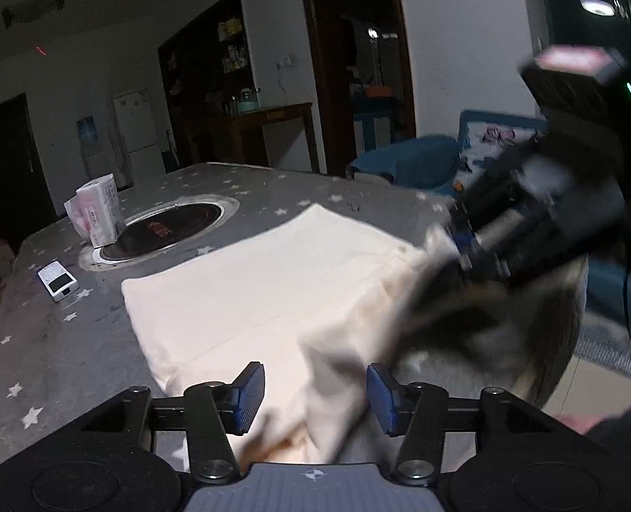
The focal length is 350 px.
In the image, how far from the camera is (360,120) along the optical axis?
3.085 metres

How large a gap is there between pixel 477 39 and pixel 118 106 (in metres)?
4.058

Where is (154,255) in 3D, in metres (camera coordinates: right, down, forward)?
(-0.233, -0.004, 0.461)

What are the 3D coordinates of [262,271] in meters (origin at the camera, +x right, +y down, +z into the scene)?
(-0.055, 0.016, 0.353)

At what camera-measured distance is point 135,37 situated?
3698 mm

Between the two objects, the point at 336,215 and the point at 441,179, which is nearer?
the point at 336,215

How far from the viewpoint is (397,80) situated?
3.550m

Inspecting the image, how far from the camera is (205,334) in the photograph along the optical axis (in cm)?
26.7

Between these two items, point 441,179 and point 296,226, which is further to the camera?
point 441,179

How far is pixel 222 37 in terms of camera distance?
302.4 centimetres

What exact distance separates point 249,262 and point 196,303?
3.28 inches

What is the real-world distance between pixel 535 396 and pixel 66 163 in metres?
5.075

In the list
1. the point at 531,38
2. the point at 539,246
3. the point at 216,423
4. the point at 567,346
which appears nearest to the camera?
the point at 216,423

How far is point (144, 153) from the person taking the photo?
404.3 centimetres

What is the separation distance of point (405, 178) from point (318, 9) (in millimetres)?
1775

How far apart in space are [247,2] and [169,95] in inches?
90.62

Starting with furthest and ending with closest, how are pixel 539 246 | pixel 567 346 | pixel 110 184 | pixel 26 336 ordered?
pixel 110 184 → pixel 26 336 → pixel 567 346 → pixel 539 246

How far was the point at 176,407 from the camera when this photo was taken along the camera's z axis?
8.8cm

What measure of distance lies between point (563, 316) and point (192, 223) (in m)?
0.545

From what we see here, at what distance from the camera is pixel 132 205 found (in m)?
0.780

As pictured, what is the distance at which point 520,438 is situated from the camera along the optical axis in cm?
5.8

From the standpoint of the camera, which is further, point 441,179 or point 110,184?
point 441,179

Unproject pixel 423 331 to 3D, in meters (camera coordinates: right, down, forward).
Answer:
(0.077, 0.053, 0.231)
